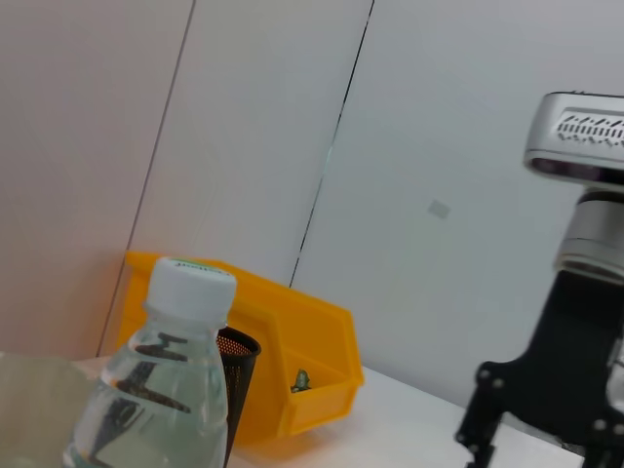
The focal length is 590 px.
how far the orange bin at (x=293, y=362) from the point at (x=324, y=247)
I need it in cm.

The distance is about 37.7 centimetres.

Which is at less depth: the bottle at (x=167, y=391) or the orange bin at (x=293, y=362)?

the bottle

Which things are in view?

Bottle, yellow-orange bin, black mesh cup, black and silver device, pale wall panels

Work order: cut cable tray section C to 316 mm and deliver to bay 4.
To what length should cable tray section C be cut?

316 mm

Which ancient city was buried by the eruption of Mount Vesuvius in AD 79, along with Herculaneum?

Pompeii

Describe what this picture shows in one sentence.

A clear bottle with a white cap stands near a black mesh cup and a yellow-orange bin on a white surface, with a black and silver device at the right and pale wall panels behind.

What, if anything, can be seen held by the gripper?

Nothing can be seen held by the gripper.

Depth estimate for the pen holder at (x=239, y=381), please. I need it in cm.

About 40.2 centimetres.

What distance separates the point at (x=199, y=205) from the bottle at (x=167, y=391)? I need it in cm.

Roughly 51.2 centimetres in a straight line.

